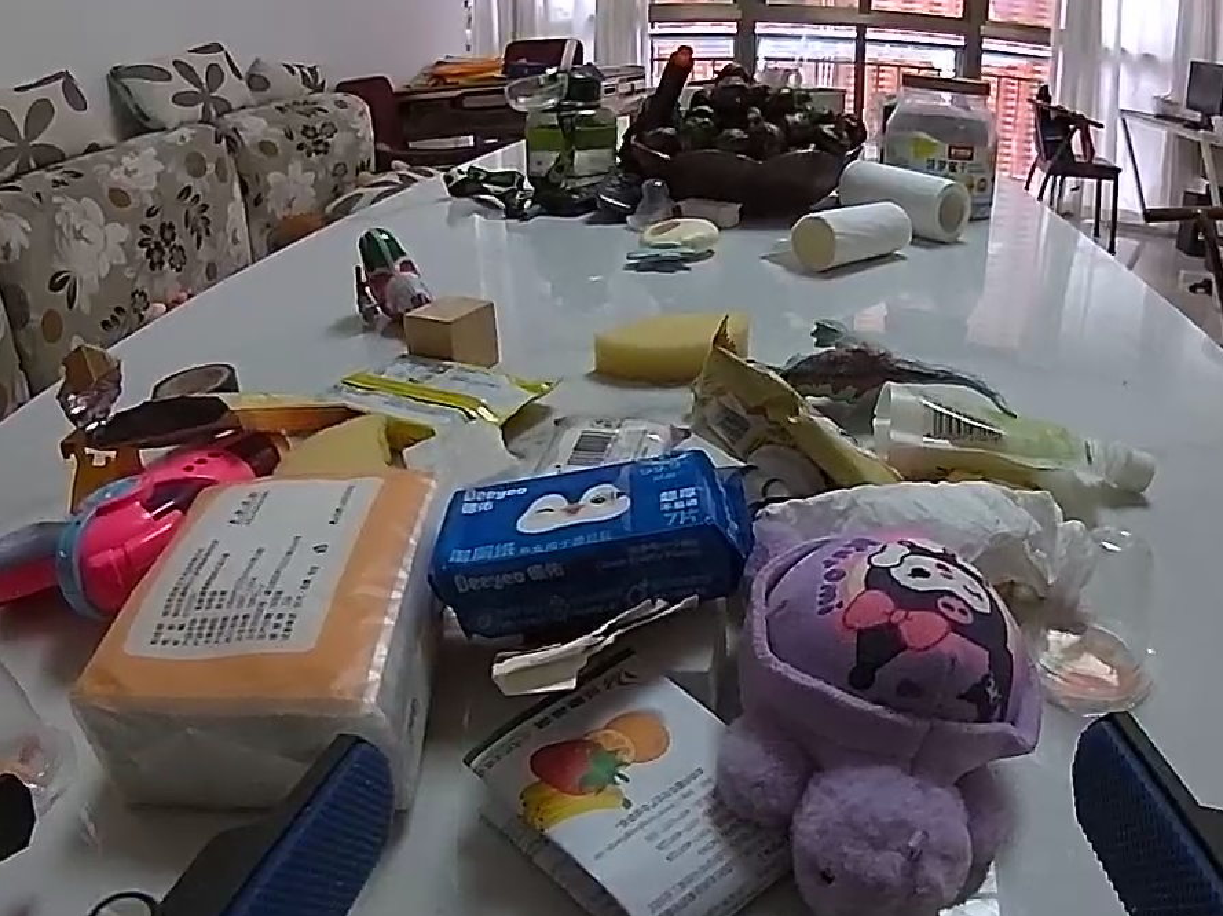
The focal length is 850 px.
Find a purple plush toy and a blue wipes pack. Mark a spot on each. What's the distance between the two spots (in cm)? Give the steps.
Purple plush toy: at (885, 691), depth ≈ 16.9 cm
Blue wipes pack: at (589, 539), depth ≈ 21.5 cm
Difference across the image ≈ 7.4 cm
Depth difference = 21.5 - 16.9 = 4.6 cm
Distance = √(difference across the image² + depth difference²) = √(7.4² + 4.6²) = 8.7 cm
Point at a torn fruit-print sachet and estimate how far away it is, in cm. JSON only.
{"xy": [637, 808], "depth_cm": 17.4}
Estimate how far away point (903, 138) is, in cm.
77.2
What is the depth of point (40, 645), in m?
0.222
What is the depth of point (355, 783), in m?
0.096
